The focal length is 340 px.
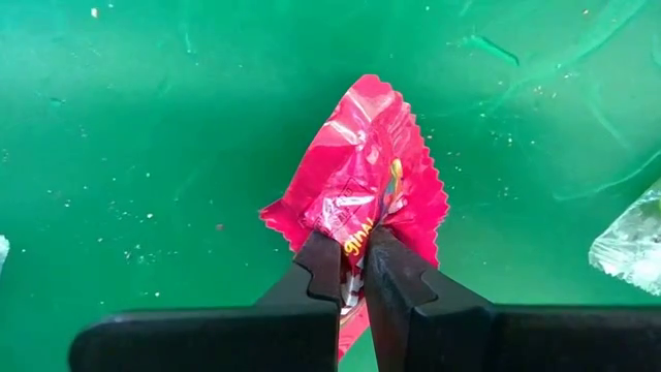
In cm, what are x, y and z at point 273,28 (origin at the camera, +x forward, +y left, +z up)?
(9.6, 1.6, 4.5)

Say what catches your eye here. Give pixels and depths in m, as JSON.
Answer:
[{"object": "red candy", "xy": [355, 186], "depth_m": 0.092}, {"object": "green table", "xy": [155, 155], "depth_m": 0.113}]

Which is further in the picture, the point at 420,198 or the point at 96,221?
the point at 96,221

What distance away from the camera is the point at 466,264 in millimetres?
122

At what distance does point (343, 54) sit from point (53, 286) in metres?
0.150

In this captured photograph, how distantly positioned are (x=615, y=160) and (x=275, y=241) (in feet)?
0.376

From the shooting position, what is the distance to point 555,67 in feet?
0.314

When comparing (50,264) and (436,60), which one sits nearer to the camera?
(436,60)

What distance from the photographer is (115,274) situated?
134 mm

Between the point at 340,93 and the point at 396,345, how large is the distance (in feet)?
0.230

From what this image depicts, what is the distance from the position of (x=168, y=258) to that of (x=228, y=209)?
35mm

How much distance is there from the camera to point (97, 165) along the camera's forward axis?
4.57 inches

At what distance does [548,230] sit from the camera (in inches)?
4.51

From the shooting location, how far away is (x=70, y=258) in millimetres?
133

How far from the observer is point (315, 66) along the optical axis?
9.9cm

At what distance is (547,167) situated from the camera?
0.107 metres

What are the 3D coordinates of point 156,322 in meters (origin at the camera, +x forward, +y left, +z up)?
(0.034, 0.018, -0.014)
